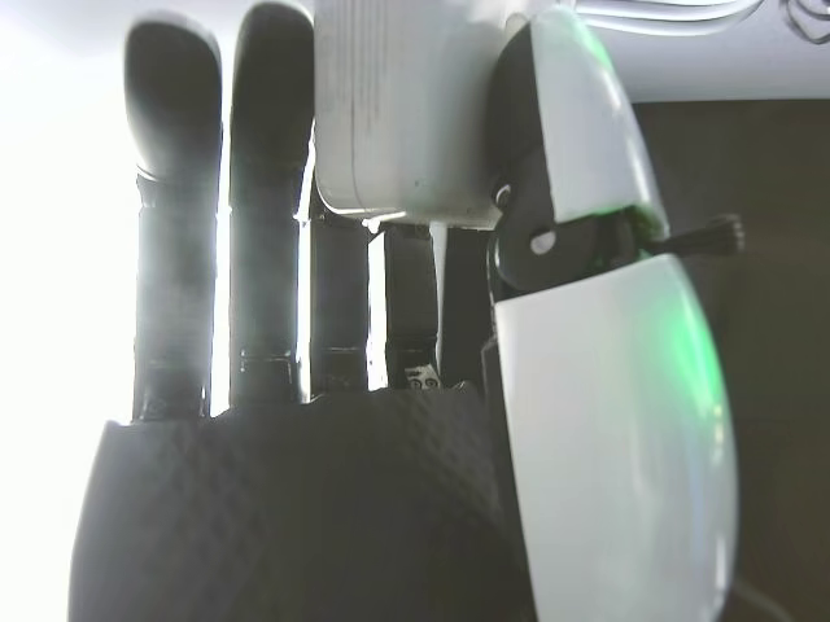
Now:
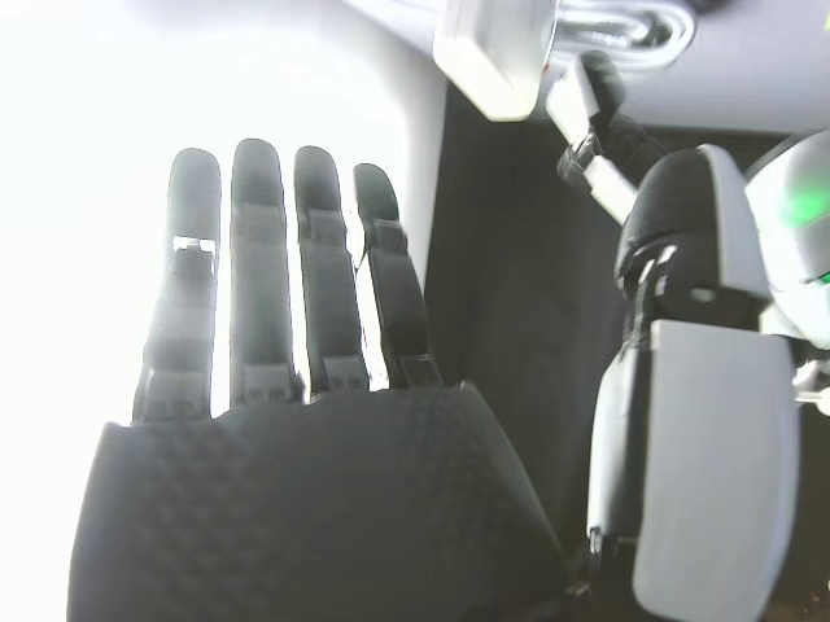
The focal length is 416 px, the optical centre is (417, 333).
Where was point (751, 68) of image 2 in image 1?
out of view
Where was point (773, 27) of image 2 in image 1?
out of view
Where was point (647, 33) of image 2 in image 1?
out of view
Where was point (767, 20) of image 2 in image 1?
out of view
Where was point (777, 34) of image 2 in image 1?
out of view
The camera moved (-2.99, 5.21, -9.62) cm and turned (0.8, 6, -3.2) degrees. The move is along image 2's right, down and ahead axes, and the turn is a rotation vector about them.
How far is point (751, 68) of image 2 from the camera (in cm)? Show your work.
Match in image 1: out of view, so can't triangulate
Depth ≈ 38.2 cm
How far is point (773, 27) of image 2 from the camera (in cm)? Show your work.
Match in image 1: out of view, so can't triangulate
Depth ≈ 29.9 cm
